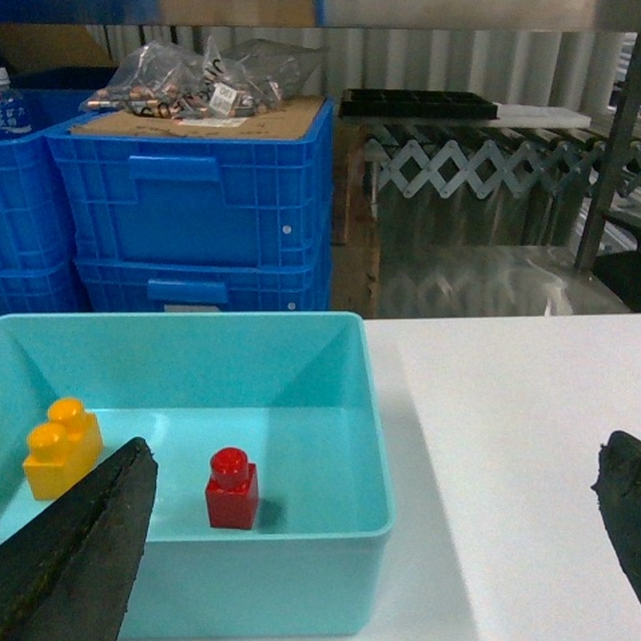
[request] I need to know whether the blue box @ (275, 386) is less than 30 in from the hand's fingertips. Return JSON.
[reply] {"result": true}
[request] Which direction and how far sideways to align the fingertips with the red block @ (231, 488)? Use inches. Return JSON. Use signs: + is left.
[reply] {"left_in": 3.1}
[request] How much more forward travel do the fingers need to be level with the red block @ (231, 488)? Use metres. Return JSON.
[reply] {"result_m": 0.183}
